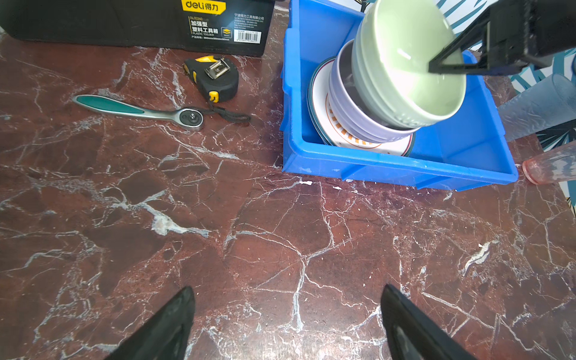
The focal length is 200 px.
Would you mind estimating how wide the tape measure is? 0.064 metres
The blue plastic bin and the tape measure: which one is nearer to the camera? the tape measure
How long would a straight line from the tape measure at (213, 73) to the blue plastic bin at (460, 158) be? 0.455 metres
